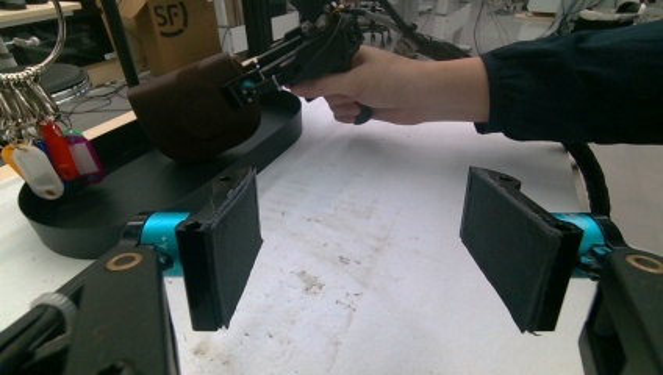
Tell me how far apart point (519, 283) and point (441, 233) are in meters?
0.194

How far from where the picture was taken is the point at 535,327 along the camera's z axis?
7.7 cm

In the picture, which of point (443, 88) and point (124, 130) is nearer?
point (443, 88)

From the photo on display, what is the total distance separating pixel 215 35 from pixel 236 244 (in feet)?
9.025

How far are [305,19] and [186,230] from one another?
0.311 m

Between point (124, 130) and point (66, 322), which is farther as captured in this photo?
point (124, 130)

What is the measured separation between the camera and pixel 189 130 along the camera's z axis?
12.42 inches

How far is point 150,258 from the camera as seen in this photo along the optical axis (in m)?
0.068

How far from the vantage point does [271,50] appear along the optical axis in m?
0.332

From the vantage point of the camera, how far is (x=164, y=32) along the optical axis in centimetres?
220.4

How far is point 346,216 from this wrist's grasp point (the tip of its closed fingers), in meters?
0.172

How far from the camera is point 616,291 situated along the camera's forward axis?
61mm

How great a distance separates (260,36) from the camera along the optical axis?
1338 millimetres

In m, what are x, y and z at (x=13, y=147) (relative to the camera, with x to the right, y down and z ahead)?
(-0.234, -0.029, 0.247)

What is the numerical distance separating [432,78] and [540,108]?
0.334 ft

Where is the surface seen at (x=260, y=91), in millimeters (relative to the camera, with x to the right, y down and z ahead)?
(-65, -88, 309)

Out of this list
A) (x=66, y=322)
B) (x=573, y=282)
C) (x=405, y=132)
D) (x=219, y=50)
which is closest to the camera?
(x=66, y=322)

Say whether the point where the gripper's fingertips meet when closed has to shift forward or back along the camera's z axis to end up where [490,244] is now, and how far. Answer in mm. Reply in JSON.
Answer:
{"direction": "back", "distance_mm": 19}

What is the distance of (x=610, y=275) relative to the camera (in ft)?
0.212

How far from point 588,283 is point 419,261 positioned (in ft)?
0.374

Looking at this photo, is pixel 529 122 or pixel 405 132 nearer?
pixel 529 122

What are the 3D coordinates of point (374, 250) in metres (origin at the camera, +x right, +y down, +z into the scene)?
(0.032, 0.047, 0.254)

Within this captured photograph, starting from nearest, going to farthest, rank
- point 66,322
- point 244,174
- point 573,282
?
point 66,322, point 244,174, point 573,282

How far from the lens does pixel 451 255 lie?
0.821ft

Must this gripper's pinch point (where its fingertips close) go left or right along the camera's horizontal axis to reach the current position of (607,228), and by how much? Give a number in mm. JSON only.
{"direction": "right", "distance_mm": 55}

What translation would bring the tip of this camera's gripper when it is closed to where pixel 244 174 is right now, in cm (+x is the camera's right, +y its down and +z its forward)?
(-3.6, -1.2, -0.9)

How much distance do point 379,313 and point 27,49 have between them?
2148mm
